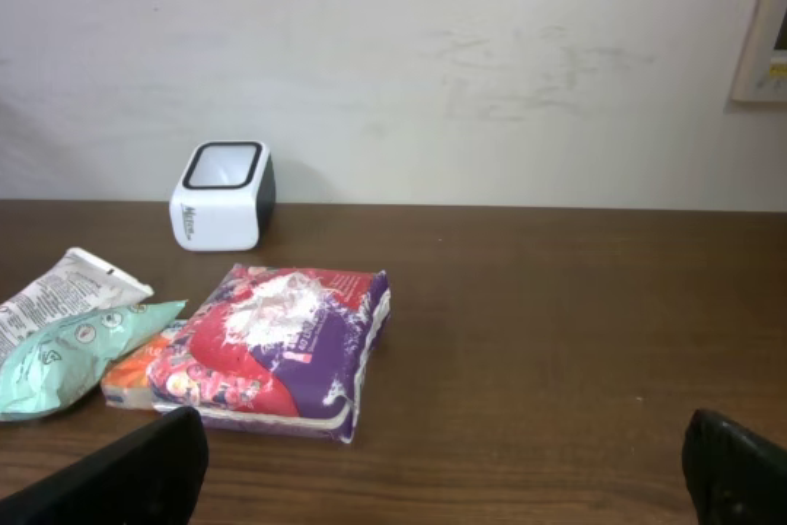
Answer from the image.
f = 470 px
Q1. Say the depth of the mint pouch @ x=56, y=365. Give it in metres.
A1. 0.289

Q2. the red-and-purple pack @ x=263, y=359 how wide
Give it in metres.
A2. 0.120

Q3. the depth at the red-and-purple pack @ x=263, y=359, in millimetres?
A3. 276

